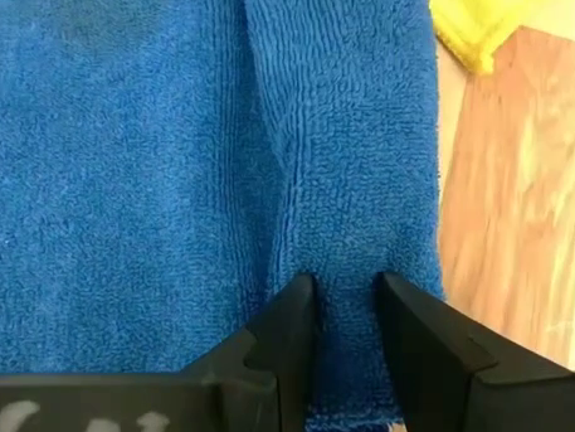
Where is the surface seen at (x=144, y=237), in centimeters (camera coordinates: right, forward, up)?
(-4.0, 11.6, -0.6)

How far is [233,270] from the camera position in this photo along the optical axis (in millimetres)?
112

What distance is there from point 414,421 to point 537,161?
88mm

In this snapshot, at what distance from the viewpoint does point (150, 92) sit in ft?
0.409

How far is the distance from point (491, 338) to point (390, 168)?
52 millimetres

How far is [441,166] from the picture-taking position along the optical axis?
12.1cm

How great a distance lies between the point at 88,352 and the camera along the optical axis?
0.110 meters

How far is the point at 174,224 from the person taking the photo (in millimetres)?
115

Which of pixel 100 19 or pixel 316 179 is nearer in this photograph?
pixel 316 179

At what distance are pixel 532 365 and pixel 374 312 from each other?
1.87 inches

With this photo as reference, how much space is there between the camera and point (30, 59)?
0.127 meters

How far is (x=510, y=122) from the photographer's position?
0.405 ft

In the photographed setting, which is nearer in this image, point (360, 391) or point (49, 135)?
point (360, 391)

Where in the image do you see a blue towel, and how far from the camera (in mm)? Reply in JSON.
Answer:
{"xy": [371, 116], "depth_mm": 109}

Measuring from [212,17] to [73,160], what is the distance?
6.0 centimetres

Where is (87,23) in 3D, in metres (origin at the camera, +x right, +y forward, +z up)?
(-0.063, 0.130, 0.060)

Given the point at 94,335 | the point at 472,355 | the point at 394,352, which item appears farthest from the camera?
the point at 94,335

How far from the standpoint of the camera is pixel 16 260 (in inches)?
4.51
